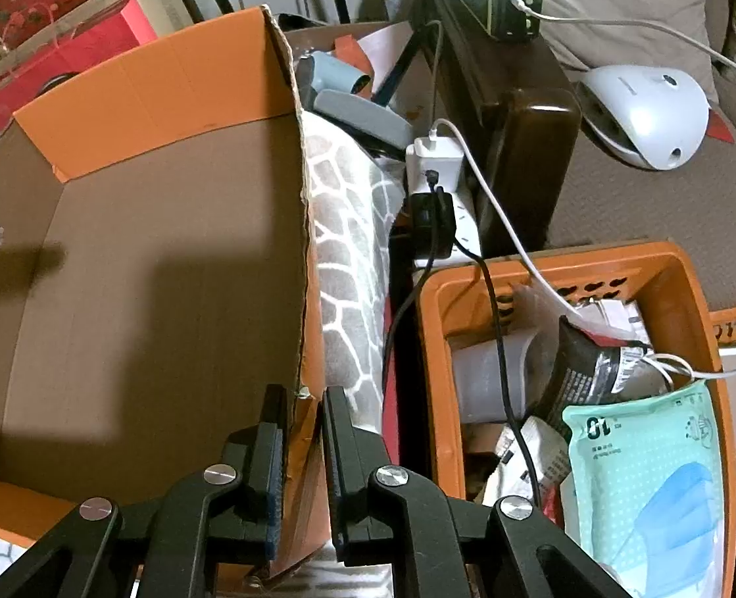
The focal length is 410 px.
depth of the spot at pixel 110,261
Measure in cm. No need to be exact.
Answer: 24 centimeters
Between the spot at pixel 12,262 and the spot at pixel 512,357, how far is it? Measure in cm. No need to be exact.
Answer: 38 centimeters
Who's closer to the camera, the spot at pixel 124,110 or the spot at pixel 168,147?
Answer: The spot at pixel 124,110
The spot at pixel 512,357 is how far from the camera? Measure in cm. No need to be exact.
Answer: 27 centimeters
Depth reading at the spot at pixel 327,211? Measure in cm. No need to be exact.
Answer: 24 centimeters
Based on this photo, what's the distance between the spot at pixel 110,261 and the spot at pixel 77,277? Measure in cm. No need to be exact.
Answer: 3 centimeters
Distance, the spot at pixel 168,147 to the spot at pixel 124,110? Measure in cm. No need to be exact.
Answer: 5 centimeters
